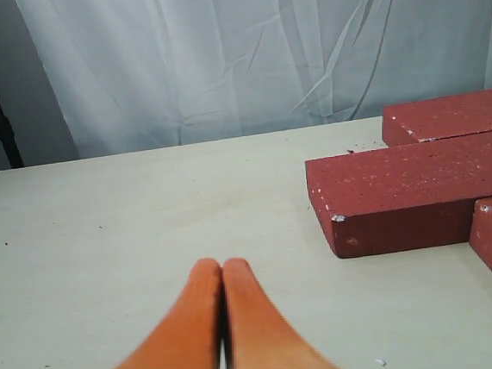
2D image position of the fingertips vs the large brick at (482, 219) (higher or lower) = lower
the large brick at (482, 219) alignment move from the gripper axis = right 22.1 cm and down 8.5 cm
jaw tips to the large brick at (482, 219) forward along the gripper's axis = 22.2 cm
